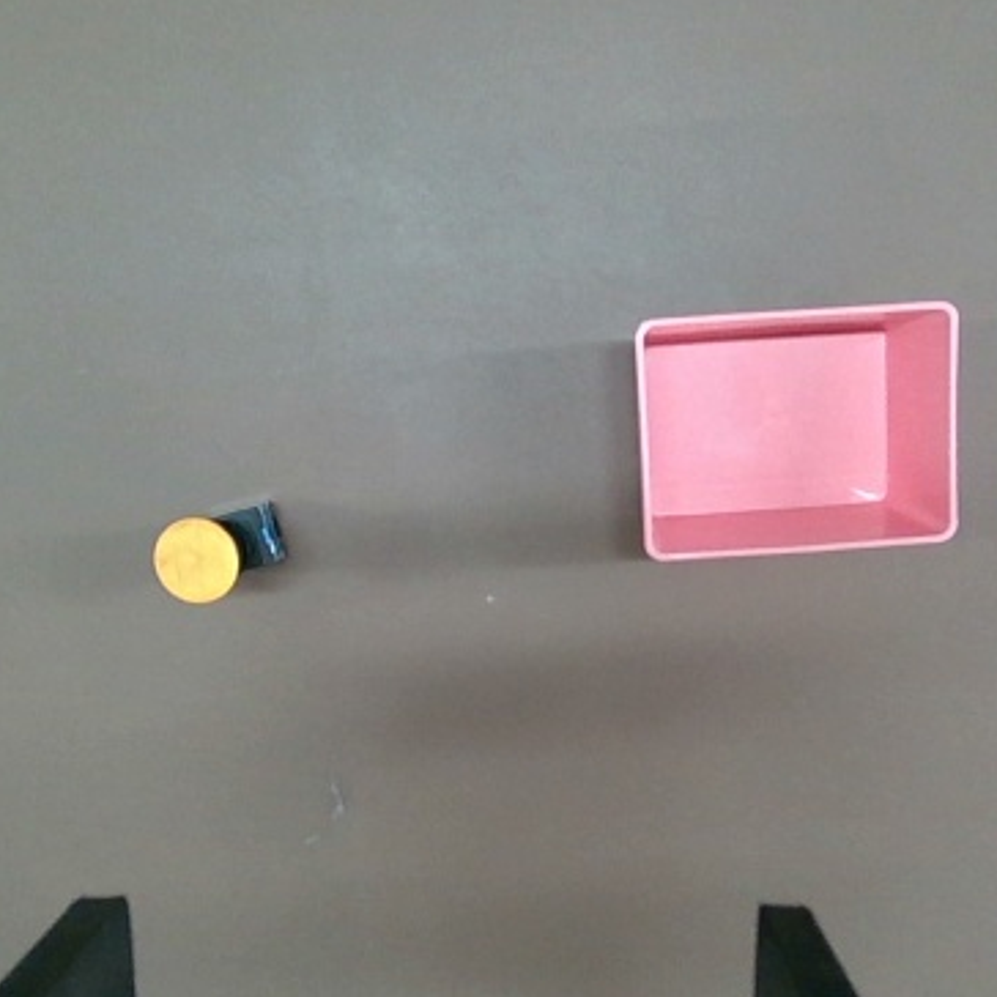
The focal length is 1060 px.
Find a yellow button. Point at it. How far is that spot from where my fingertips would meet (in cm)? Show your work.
Where the fingertips would meet: pixel (454, 932), depth ≈ 16.4 cm
Yellow button: pixel (198, 562), depth ≈ 47.6 cm
Forward = object depth − fingertip depth = 47.6 − 16.4 = 31.2 cm
Right of the fingertips ≈ -13.6 cm
Down from the fingertips ≈ -5.2 cm
Distance = √(forward² + right² + down²) = √(31.2² + (-13.6)² + (-5.2)²) = 34.4 cm
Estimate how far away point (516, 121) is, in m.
0.518
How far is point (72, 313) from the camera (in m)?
0.531
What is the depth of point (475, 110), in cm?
51.6
